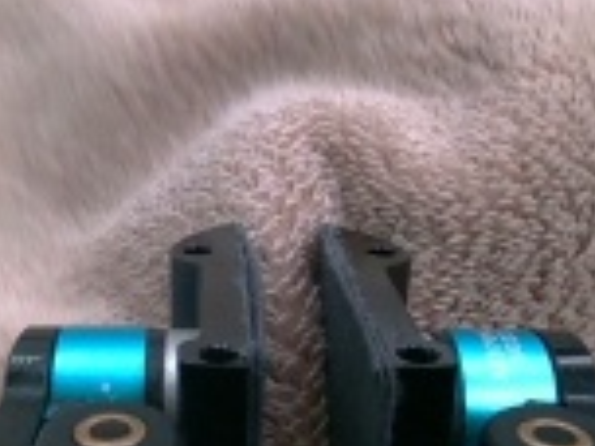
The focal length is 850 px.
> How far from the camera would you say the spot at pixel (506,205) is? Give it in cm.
12.5
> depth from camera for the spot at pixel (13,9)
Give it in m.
0.186
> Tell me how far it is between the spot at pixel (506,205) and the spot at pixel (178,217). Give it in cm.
4.7
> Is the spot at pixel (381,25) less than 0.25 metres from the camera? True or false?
True
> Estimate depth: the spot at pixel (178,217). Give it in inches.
4.9
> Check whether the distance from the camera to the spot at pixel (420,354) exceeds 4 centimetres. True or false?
True
